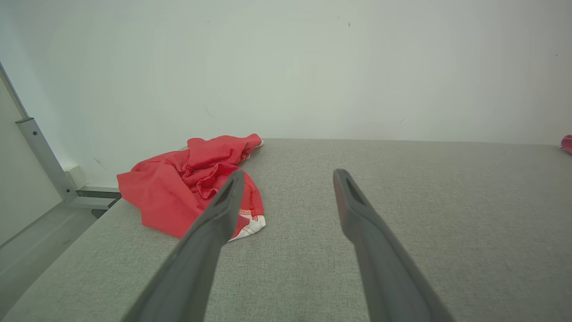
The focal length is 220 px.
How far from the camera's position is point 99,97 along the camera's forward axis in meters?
0.673

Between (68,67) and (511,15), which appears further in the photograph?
(68,67)

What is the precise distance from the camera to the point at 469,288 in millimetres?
199

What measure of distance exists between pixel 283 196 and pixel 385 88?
1.578 feet

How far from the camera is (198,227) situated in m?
0.076

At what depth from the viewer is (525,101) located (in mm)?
580

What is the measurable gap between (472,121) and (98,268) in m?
0.891

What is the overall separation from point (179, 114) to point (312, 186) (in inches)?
21.81

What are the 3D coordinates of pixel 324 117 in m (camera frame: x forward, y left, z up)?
(0.651, -0.113, 0.160)

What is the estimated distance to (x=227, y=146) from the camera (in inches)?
14.42

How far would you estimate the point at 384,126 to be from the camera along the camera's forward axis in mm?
649

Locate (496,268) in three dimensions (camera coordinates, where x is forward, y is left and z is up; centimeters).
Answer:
(21.2, -21.6, -10.0)

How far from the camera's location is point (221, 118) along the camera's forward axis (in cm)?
67.5

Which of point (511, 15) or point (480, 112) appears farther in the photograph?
point (480, 112)

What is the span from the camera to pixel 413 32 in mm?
532

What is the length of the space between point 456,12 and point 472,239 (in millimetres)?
574

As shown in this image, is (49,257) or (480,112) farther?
(49,257)

